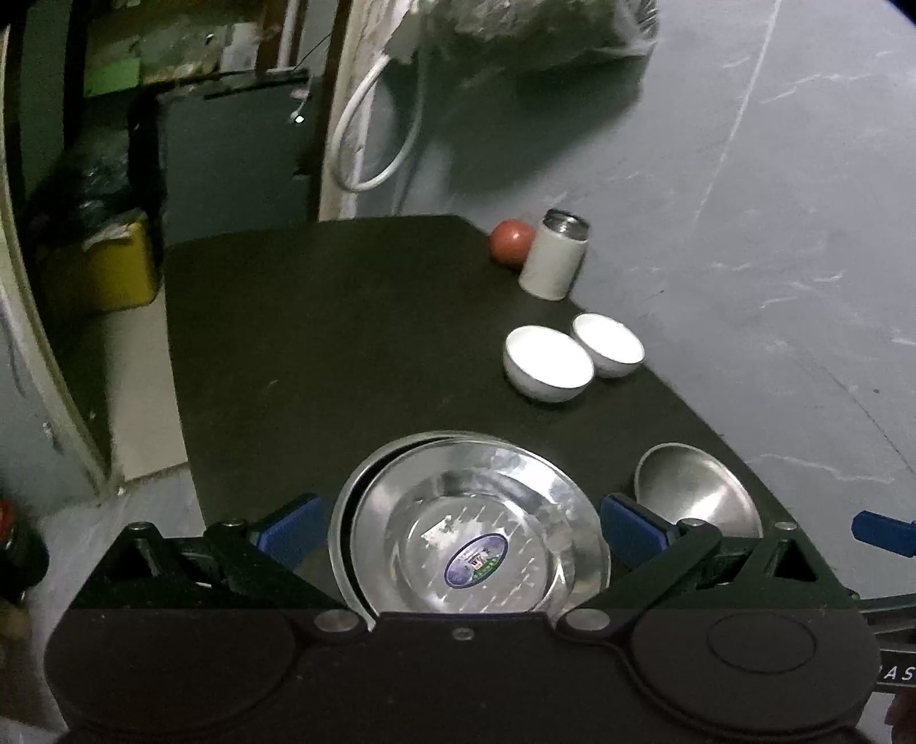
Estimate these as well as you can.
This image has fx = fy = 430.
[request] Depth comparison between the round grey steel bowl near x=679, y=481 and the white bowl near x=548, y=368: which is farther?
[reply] The white bowl
